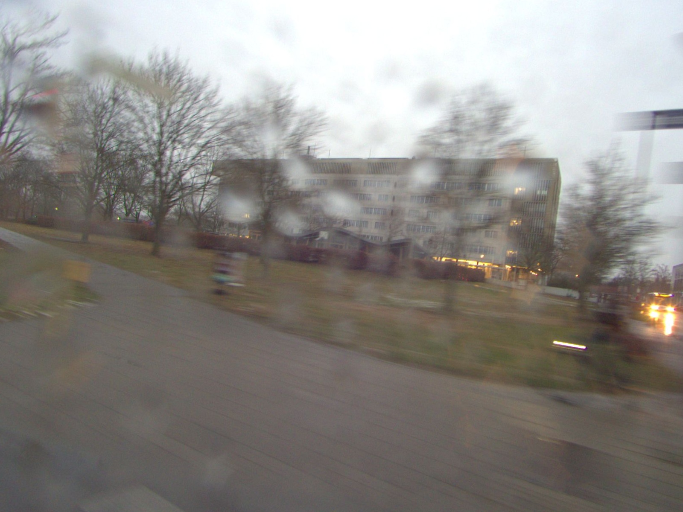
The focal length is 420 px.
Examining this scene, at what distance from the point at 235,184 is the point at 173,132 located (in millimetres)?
5589

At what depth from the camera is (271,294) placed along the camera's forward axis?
44.9 feet

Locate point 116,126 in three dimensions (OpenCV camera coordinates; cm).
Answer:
(-258, -143, 491)

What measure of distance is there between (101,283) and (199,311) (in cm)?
389

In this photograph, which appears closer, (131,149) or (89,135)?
(89,135)

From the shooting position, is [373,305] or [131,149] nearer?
[131,149]

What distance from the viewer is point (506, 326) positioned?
1500cm

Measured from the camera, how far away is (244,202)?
36.3ft

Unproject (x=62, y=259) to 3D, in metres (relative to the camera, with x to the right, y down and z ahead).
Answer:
(-2.85, 0.04, 4.34)

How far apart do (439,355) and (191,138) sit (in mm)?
5376

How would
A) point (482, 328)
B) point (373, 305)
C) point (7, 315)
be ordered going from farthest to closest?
1. point (373, 305)
2. point (482, 328)
3. point (7, 315)

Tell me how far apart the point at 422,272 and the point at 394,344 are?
123 feet

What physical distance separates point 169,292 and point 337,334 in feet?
16.7

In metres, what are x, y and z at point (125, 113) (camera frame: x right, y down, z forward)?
(-2.48, -1.57, 4.90)

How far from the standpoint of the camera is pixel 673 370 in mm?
10186

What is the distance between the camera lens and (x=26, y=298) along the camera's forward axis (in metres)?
7.81

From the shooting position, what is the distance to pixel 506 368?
7.56 metres

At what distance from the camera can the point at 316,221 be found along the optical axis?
46279mm

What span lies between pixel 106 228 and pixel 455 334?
63354mm

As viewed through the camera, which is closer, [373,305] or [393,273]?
[373,305]

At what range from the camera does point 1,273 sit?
33.0ft

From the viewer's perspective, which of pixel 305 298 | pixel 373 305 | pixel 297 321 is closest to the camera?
pixel 297 321

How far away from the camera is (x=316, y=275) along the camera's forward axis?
109ft
